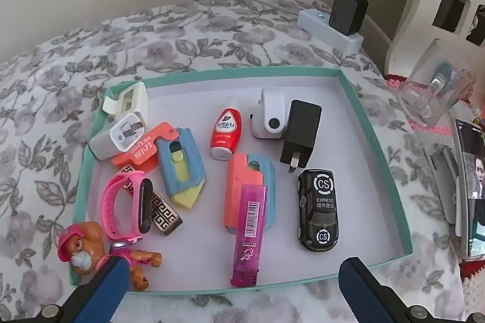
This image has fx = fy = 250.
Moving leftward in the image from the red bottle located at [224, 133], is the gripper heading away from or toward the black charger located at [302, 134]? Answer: Away from.
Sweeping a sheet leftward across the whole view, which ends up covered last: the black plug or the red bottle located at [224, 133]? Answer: The red bottle.
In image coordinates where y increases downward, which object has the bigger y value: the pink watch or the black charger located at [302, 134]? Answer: The pink watch.
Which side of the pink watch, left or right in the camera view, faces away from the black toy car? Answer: Left.
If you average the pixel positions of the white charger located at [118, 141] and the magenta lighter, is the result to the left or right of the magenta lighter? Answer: Left.
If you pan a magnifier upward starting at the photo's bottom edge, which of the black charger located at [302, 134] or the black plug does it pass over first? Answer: The black charger.
